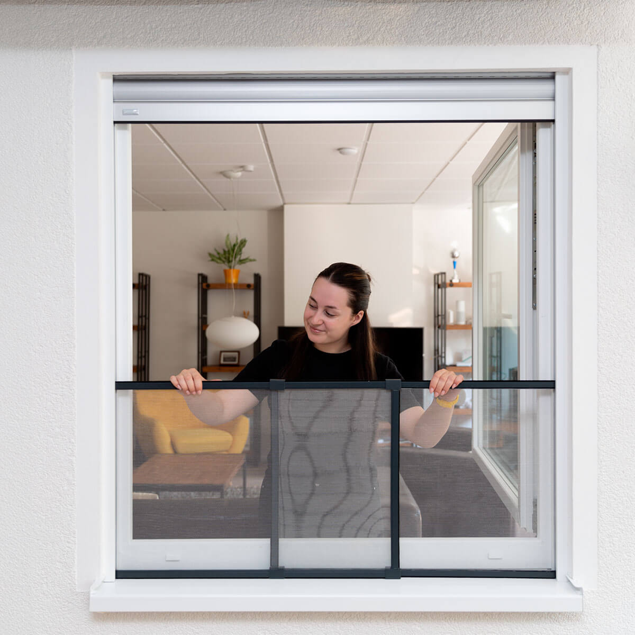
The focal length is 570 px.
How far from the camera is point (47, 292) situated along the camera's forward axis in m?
1.27

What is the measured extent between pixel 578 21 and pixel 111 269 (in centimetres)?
118

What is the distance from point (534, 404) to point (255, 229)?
427 cm

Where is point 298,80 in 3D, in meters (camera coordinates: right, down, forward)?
(-0.04, -0.54, 1.28)

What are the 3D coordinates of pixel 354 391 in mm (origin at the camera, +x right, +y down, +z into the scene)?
(83, 168, 1283)

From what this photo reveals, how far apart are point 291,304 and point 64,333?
380 centimetres

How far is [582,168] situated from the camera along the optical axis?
1.25 meters

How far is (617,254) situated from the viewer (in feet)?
4.14

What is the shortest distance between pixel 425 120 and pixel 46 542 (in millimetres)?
1284

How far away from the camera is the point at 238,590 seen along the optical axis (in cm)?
126

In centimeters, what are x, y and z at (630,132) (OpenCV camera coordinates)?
(69, -41, 125)

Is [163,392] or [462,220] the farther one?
[462,220]

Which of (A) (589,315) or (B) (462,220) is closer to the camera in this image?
(A) (589,315)

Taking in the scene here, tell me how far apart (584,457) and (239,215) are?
444 cm

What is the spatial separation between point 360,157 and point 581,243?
8.37 feet

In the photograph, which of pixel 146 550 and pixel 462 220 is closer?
pixel 146 550

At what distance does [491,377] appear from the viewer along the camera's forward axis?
209 centimetres

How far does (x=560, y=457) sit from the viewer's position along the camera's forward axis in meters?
1.27

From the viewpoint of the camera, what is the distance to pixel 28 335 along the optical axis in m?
1.28

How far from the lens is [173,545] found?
1.31 metres

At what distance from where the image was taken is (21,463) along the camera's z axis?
1.28m
